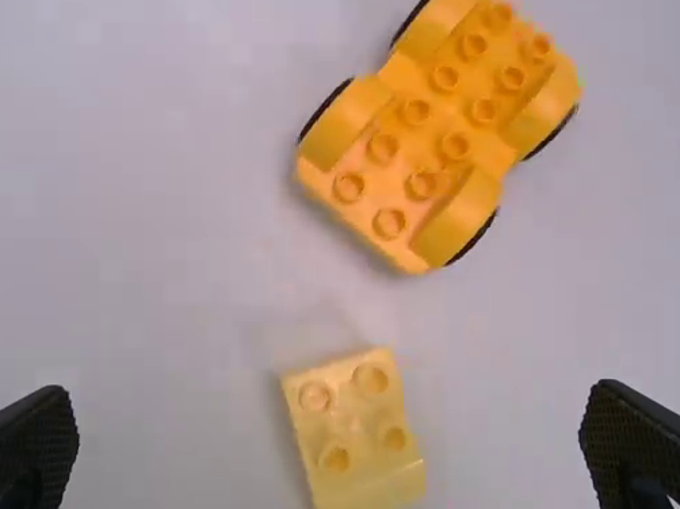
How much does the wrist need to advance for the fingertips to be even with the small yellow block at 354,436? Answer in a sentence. Depth-wise, along the approach, the small yellow block at 354,436 lies in front of the fingers by 0.035 m.
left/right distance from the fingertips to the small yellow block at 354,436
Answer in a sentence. The left/right displacement of the small yellow block at 354,436 relative to the tool tip is 0.007 m to the right.
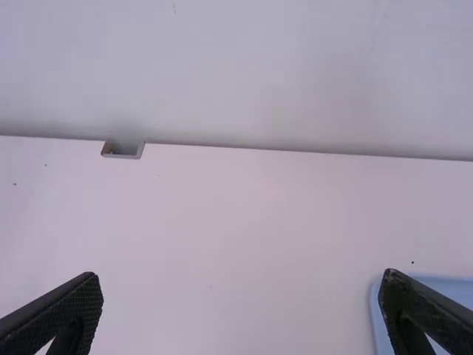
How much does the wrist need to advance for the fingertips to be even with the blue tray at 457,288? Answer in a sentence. Depth-wise, along the approach, the blue tray at 457,288 lies in front of the fingers by 0.177 m.
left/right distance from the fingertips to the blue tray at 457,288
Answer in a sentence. The left/right displacement of the blue tray at 457,288 relative to the tool tip is 0.255 m to the right.
